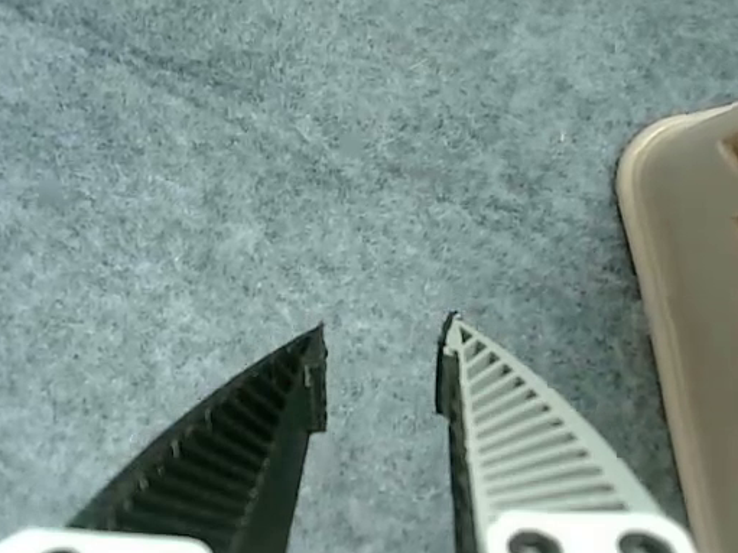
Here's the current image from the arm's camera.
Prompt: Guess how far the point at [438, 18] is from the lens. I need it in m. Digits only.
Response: 0.172

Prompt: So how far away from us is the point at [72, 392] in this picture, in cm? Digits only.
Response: 17.1

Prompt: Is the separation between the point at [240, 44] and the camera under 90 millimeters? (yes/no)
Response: no

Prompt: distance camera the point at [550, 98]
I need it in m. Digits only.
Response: 0.174

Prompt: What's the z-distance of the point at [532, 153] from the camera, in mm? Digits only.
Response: 174

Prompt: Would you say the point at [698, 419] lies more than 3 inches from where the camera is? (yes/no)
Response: yes

